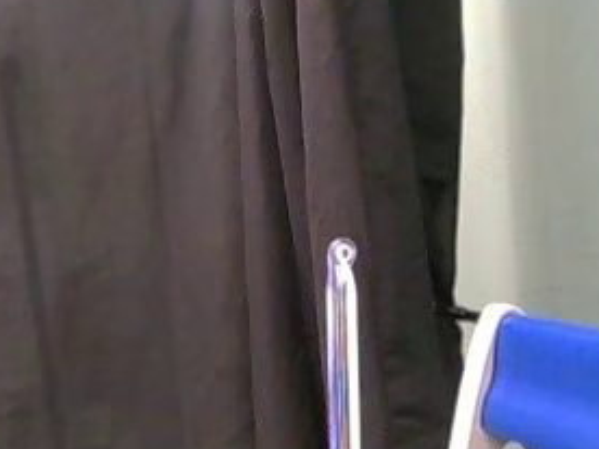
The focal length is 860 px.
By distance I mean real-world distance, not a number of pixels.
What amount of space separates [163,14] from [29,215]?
13.18 inches

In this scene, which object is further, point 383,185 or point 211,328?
point 211,328

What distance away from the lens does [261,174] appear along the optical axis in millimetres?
1045

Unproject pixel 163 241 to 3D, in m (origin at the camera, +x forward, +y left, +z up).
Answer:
(1.180, 0.187, -0.024)

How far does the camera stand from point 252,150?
1051 millimetres

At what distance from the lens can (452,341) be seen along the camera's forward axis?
46.69 inches

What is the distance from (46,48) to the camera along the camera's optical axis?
46.22 inches

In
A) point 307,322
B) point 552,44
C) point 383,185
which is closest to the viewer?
point 383,185

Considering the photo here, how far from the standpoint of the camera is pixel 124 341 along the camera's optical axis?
46.36 inches

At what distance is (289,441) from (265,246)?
0.235 m

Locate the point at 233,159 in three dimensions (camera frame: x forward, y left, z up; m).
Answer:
(1.162, 0.090, 0.088)

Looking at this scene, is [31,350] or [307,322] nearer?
[307,322]

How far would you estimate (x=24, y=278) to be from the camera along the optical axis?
1171 mm

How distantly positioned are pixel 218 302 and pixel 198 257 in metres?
0.068

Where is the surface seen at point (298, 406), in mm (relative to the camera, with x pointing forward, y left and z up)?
(1022, 2, -218)

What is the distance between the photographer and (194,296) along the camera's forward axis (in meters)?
1.178

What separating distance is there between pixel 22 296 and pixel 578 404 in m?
0.907

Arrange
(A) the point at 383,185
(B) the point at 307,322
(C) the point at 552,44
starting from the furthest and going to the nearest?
(C) the point at 552,44
(B) the point at 307,322
(A) the point at 383,185

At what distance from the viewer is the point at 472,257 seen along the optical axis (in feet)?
4.575

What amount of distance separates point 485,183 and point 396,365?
0.509 metres

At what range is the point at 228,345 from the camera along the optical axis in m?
1.172

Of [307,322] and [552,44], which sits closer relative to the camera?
[307,322]

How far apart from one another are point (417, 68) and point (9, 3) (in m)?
0.571
